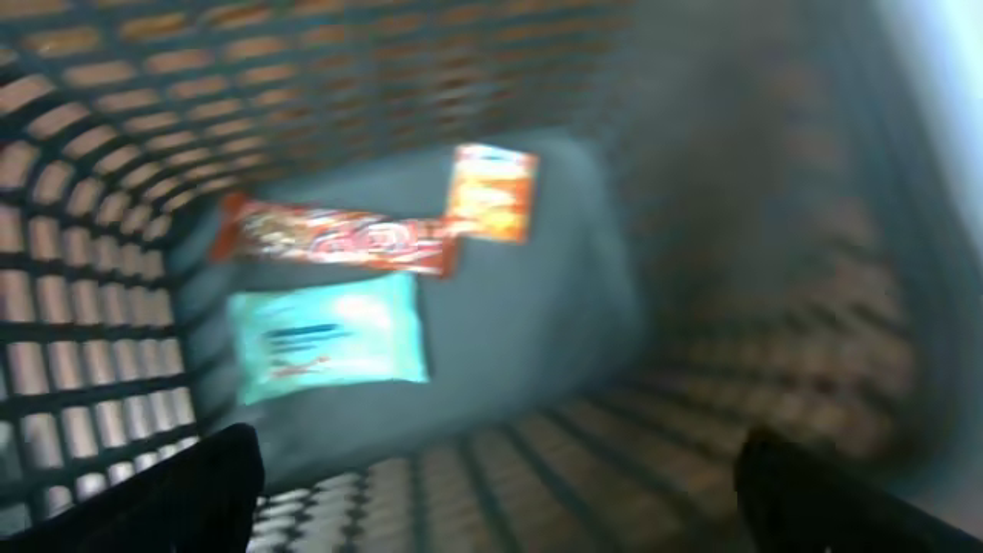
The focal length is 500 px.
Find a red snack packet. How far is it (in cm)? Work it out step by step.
Location: (274, 231)
Opposite edges: (222, 226), (455, 242)
Apparent size = sqrt((455 - 222)^2 + (242 - 226)^2) = 234 px
Physical size: about 18.3 cm
Distance from the camera = focal length * physical size / apparent size = 500 * 18.3 / 234 = 39.1 cm
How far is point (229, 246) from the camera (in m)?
0.387
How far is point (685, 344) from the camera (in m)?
0.376
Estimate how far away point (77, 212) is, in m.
0.281
